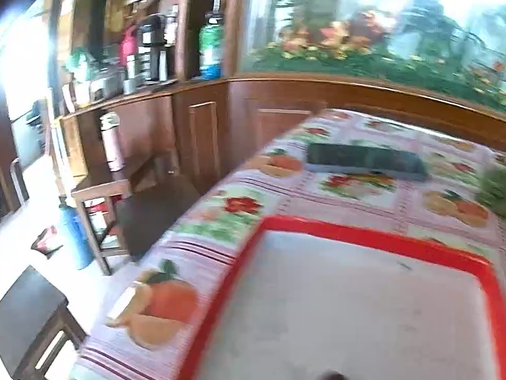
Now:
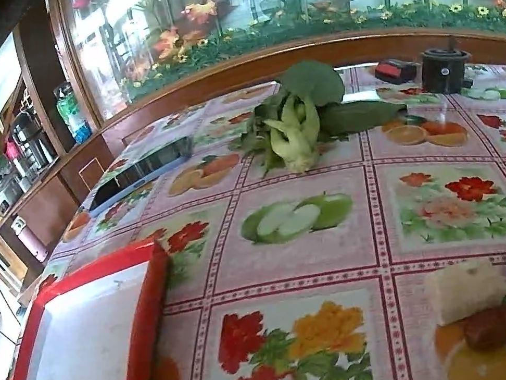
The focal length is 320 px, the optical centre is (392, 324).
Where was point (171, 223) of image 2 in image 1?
[446, 240]
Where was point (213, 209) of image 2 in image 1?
[489, 252]
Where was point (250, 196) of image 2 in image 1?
out of view
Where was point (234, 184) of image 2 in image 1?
[498, 238]
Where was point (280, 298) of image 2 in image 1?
out of view
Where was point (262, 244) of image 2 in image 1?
out of view
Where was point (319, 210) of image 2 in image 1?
out of view
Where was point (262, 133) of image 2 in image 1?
out of view
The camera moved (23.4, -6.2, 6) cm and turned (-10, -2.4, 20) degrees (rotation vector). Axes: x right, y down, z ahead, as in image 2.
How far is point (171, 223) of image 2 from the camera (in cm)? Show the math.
Match in image 1: (446, 240)
Lens distortion: too large to triangulate
Estimated depth ≈ 23.5 cm
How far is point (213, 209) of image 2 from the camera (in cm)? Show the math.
Match in image 1: (489, 252)
Lens distortion: too large to triangulate
Estimated depth ≈ 23.8 cm
